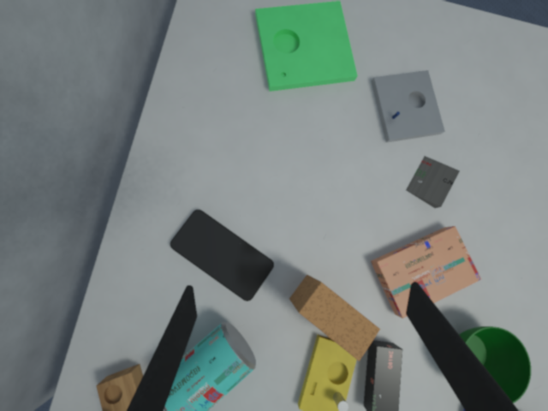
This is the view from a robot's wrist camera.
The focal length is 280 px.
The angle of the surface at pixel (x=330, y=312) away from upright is 90°.
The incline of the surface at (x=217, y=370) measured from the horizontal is 2°.
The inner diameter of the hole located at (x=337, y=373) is 3.1 cm.
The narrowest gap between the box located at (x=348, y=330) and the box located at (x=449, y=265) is 5.8 cm.
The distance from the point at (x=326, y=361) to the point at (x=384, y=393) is 8.8 cm.
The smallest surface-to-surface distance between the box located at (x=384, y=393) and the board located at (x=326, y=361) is 1.9 cm.
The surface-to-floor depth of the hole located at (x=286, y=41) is 1.1 cm.
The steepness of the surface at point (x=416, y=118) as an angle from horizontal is 0°.
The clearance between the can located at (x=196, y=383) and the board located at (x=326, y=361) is 8.3 cm.
